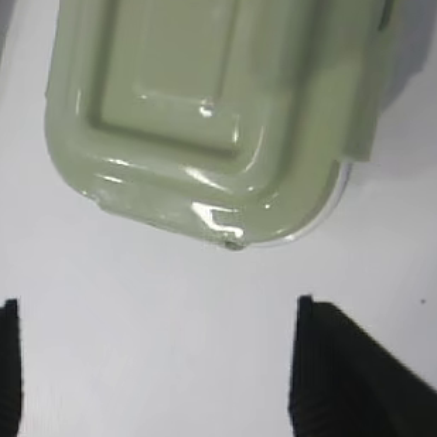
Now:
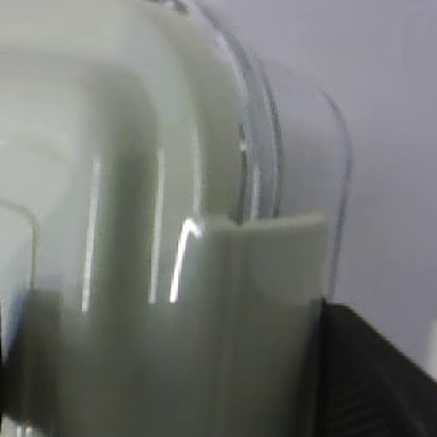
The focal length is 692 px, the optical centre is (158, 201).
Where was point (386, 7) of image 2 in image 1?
out of view
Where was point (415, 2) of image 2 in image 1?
out of view
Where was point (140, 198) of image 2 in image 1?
out of view
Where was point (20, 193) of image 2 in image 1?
out of view
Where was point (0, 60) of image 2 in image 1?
out of view
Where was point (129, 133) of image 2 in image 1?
out of view
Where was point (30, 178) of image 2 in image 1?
out of view
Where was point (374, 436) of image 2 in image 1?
on the gripper
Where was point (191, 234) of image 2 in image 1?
out of view
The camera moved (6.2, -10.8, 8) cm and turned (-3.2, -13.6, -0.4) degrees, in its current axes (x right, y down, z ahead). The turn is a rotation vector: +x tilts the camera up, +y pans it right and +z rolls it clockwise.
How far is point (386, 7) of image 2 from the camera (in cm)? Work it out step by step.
In image 1: out of view, so can't triangulate
Depth ≈ 13.3 cm
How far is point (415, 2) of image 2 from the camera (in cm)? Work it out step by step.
In image 1: out of view, so can't triangulate
Depth ≈ 12.9 cm
